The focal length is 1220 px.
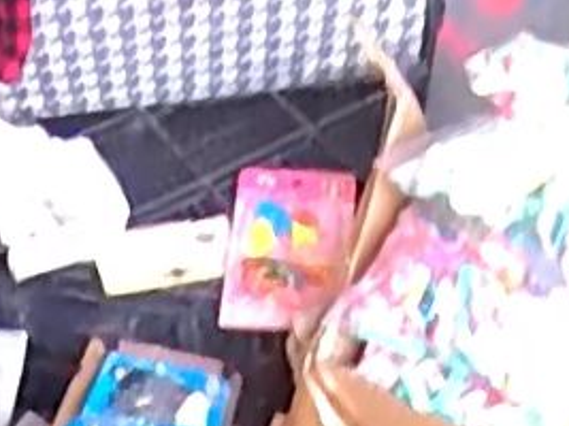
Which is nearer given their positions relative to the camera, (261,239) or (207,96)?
(261,239)

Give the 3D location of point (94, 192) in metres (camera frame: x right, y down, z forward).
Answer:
(-0.126, -0.013, 0.810)

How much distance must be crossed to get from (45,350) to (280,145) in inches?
8.79

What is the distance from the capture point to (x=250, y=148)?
89.2cm

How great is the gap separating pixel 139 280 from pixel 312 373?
0.169 metres

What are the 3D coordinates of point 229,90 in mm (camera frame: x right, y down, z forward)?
(-40, -88, 890)

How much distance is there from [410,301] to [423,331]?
0.065 ft

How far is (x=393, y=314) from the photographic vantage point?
25.35 inches

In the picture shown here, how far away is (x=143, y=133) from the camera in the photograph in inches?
35.11

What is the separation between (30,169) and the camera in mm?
796

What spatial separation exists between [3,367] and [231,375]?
0.537 ft

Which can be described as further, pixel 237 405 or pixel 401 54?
pixel 401 54

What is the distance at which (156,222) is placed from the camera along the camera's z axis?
83.1cm

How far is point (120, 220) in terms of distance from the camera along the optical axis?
2.662ft

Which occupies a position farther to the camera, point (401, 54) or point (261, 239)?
point (401, 54)

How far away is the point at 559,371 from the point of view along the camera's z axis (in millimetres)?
631

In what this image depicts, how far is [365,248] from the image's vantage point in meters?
0.679

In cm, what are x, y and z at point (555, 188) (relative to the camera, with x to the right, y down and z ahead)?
(14.0, -1.2, 64.4)

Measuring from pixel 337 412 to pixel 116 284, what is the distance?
0.613 ft

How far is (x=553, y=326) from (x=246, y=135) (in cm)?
33.7

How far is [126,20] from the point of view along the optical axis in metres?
0.804
